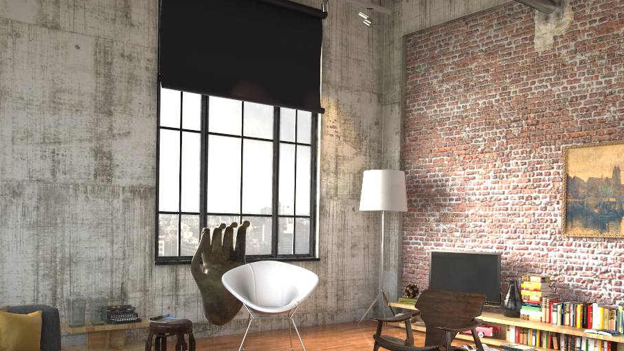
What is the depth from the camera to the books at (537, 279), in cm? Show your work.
Edge pixels: (521, 278), (550, 279)
Actual size across the view: about 34.2 cm
Size in pixels = sqrt((550 - 521)^2 + (279 - 278)^2) = 29 px
Focal length: about 620 px
Distance from the camera = focal length * actual size / size in pixels = 620 * 34.2 / 29 = 731.2 cm
